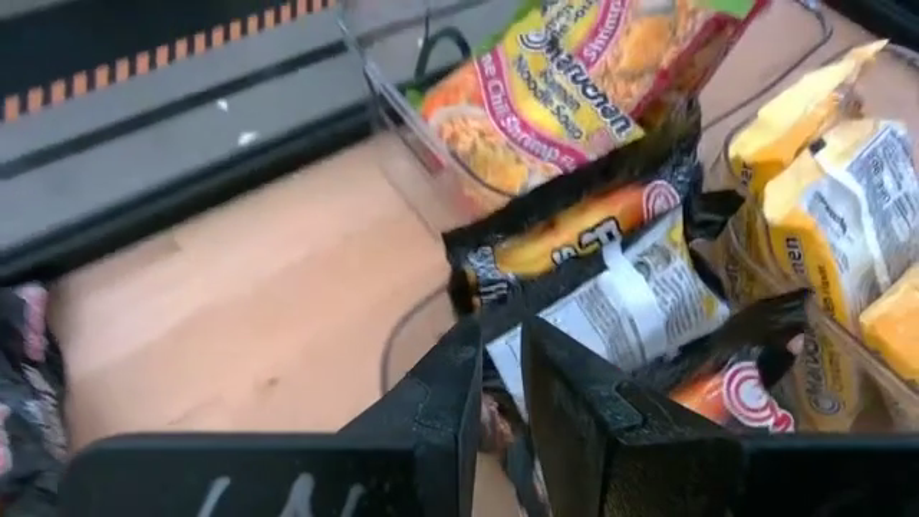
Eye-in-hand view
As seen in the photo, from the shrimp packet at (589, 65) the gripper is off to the left.
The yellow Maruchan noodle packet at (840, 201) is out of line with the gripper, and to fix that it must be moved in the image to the left.
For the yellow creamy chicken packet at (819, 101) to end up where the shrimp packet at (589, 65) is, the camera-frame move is 9.2cm left, 4.8cm up and 7.4cm forward.
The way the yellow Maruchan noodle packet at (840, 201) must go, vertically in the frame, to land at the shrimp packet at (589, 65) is up.
